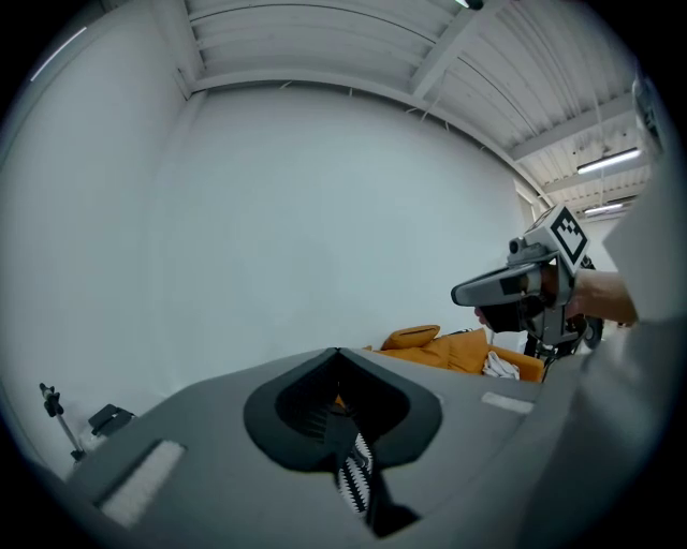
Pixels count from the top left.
Estimate the extra distance from the camera to pixel column 451, row 314 compared with pixel column 354, row 296. Tell me briefly.
Close to 18.0 cm.
What's the distance from my viewpoint to pixel column 279, row 168? Answer in a sentence.
I'd say 90.5 cm.
Could you estimate how far pixel column 237, row 135 is from the camera? Answer in a sentence.
Its depth is about 83.3 cm.
